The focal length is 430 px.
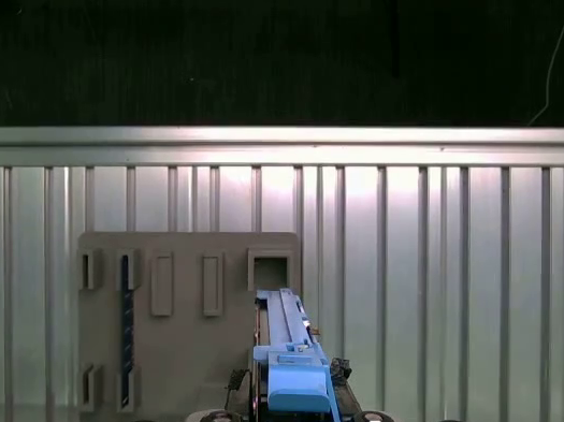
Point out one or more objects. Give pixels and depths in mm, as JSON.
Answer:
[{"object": "fixture plate", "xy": [187, 311], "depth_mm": 389}, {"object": "disk", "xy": [289, 351], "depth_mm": 154}]

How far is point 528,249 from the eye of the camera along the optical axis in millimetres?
416

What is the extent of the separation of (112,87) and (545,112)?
4.152 feet

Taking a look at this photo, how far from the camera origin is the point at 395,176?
409 mm

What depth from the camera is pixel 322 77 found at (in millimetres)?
1225

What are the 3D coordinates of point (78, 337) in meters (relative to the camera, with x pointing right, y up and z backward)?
(-0.190, -0.119, -0.387)

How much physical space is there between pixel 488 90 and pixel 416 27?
0.914 feet

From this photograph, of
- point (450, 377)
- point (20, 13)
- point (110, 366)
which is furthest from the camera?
point (20, 13)

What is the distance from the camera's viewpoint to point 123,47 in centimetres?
120.5

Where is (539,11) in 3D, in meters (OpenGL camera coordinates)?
(0.757, 0.587, -1.270)

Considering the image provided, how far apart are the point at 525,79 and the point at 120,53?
1184mm

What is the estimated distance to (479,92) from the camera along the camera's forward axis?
1251mm

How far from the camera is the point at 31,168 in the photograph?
39.0 centimetres

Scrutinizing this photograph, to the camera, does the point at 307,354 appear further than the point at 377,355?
No

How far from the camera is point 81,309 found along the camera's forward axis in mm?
386

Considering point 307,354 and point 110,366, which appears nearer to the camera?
point 307,354

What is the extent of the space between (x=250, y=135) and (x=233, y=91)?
86.8 cm

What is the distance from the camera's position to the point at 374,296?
1.340 ft
